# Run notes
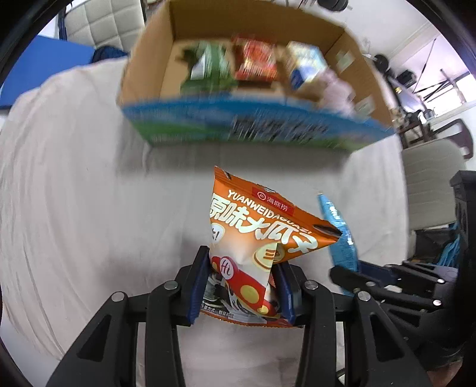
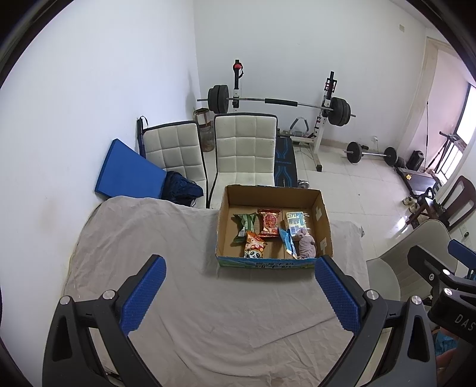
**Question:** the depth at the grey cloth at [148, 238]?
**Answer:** 610 mm

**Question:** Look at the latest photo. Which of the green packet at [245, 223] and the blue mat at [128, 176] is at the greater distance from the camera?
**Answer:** the blue mat

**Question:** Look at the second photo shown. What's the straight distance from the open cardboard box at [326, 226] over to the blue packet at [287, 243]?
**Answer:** 157 mm

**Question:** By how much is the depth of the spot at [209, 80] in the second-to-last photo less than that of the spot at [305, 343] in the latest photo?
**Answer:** 158 mm

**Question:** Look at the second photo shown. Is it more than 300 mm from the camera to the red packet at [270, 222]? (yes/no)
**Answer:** yes

